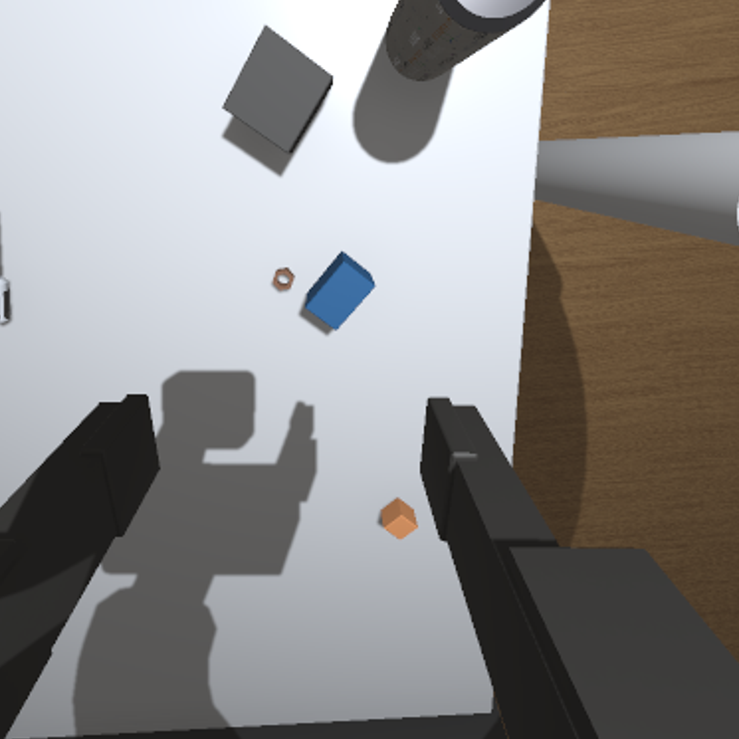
Q: the depth at the spot at pixel (583,111) (mm)? A rough figure will do.
A: approximately 858 millimetres
Q: What's the z-distance of the block @ (339,290) from the camera (mm)? A rough figure will do.
A: approximately 302 millimetres
Q: In this image, which is closer: the nut @ (284,286) or the spot at pixel (173,617)?
A: the nut @ (284,286)
Q: Roughly how far is the nut @ (284,286) from the block @ (339,290) in the actual scene (mm)? A rough figure will do.
A: approximately 53 millimetres
Q: Estimate how far from the lens the spot at pixel (214,399) is. Answer in mm. A rough figure will do.
A: approximately 381 millimetres
Q: How much more distant than the spot at pixel (80,363) is the spot at pixel (349,690) (mm)? A rough figure will do.
A: approximately 285 millimetres
Q: Which one is farther, camera-wise: the spot at pixel (430,684) or the spot at pixel (302,248)?
A: the spot at pixel (430,684)
